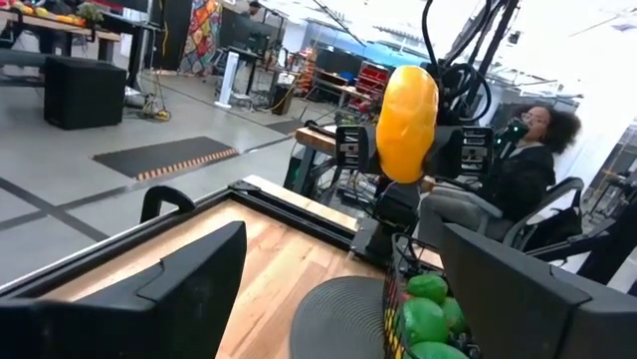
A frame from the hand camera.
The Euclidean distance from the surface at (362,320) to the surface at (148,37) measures 4.6 m.
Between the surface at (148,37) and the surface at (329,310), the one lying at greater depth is the surface at (148,37).
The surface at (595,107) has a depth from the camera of 4.1 m.
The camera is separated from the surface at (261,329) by 0.4 m.
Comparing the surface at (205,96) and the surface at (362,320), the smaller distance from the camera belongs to the surface at (362,320).
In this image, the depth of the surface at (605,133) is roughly 4.0 m.
